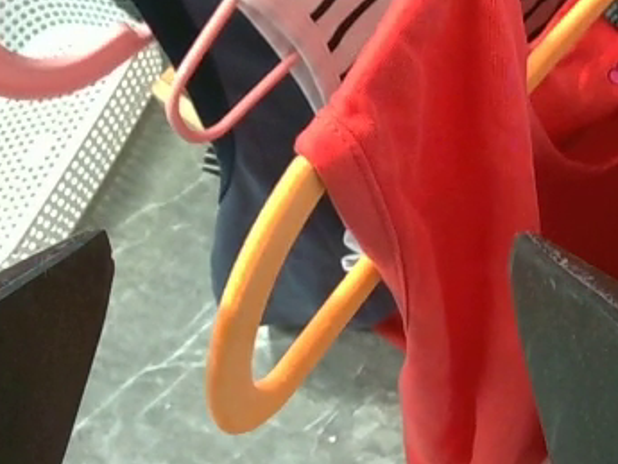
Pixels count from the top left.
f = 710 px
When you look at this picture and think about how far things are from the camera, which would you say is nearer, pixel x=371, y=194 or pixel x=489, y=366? pixel x=371, y=194
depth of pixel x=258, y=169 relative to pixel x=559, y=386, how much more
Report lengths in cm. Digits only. 20.2
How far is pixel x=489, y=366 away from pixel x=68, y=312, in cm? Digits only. 15.7
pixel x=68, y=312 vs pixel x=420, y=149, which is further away pixel x=420, y=149
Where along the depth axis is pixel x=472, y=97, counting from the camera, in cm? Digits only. 15.8
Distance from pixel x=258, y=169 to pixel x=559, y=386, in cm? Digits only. 21.9
